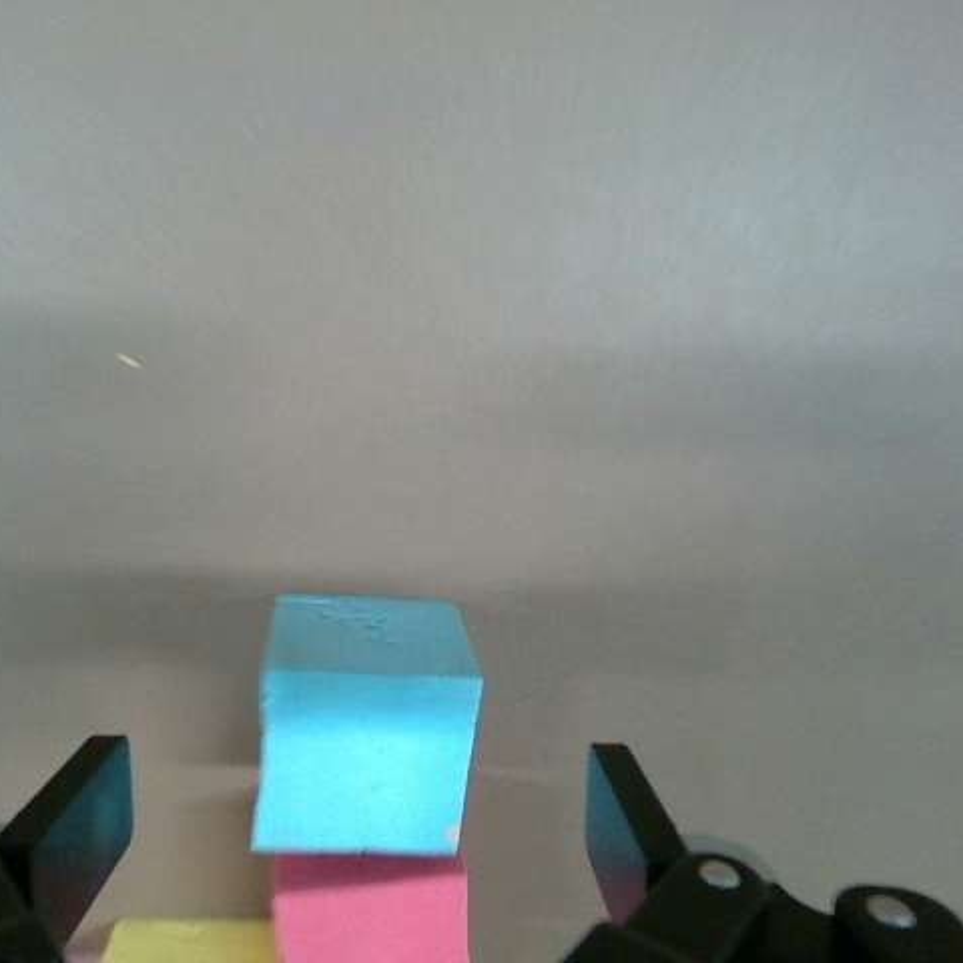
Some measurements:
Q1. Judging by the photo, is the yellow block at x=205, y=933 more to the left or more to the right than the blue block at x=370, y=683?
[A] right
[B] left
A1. [B] left

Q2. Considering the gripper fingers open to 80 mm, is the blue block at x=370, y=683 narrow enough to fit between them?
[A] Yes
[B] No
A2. [A] Yes

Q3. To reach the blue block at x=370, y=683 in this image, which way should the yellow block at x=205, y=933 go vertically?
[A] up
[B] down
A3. [A] up

